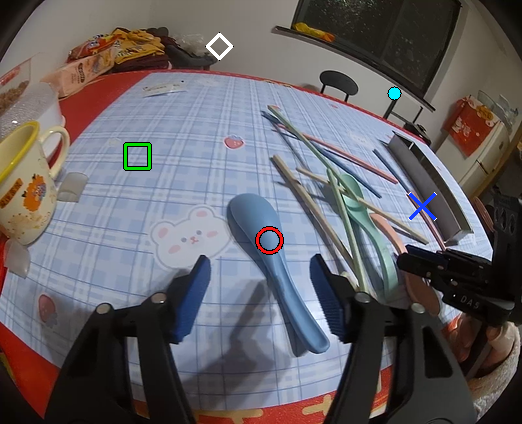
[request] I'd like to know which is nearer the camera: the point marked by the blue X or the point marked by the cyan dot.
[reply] the point marked by the blue X
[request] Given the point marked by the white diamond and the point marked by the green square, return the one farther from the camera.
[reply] the point marked by the white diamond
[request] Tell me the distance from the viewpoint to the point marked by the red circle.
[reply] 15.3 cm
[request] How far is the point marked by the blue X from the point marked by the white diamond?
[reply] 123.8 cm
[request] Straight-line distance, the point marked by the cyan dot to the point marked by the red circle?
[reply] 171.5 cm
